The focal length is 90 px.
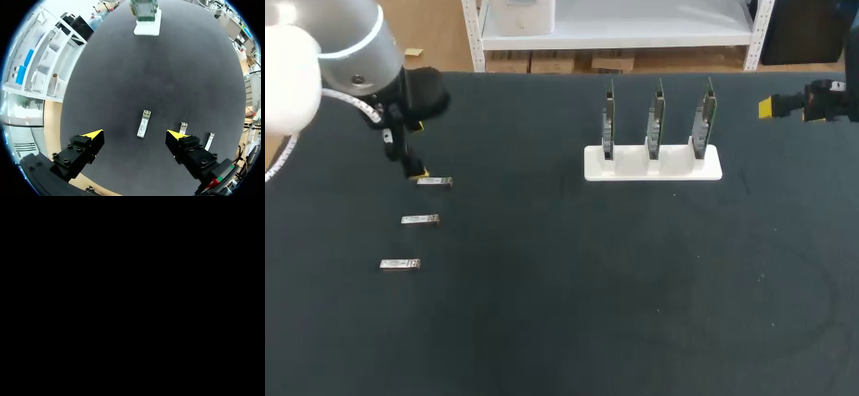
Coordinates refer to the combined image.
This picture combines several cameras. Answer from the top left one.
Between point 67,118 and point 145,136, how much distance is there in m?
0.255

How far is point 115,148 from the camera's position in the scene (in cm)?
17.0

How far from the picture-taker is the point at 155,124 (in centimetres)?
16.3

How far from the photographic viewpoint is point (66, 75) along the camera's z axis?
1.088 m

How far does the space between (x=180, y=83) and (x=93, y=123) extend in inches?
8.94

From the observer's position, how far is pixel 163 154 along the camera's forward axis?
0.146 metres

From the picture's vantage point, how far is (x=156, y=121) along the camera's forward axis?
16.4cm

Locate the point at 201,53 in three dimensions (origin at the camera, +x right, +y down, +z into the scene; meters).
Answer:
(0.186, -0.130, 0.158)

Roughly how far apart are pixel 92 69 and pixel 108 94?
0.349 ft

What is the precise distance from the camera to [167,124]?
157mm

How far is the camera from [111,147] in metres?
0.172

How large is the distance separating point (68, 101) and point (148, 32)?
0.346 metres

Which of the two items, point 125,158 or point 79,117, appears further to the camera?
point 79,117

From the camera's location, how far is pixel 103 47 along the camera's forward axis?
0.236 m

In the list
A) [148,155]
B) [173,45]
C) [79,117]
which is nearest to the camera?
[148,155]

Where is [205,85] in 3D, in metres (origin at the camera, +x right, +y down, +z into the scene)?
(0.166, -0.034, 0.147)

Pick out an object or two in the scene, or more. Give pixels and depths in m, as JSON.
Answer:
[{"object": "mid module", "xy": [183, 127], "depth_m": 0.145}]

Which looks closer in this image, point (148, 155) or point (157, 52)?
point (148, 155)
